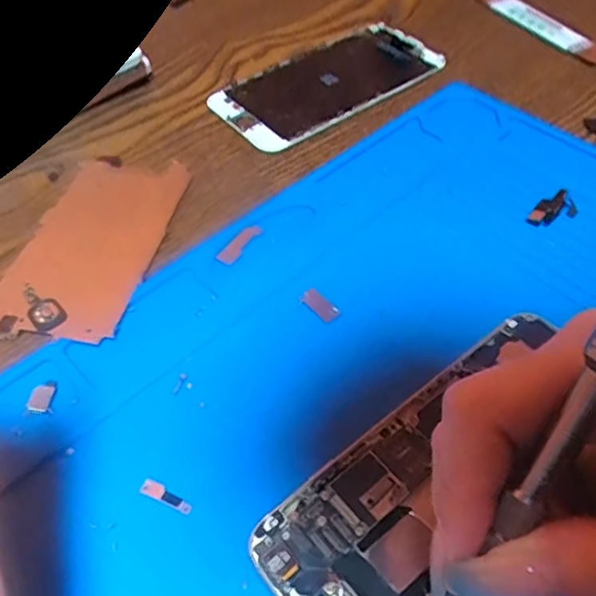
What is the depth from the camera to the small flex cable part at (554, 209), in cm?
26.3
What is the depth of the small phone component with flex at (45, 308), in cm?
23.4
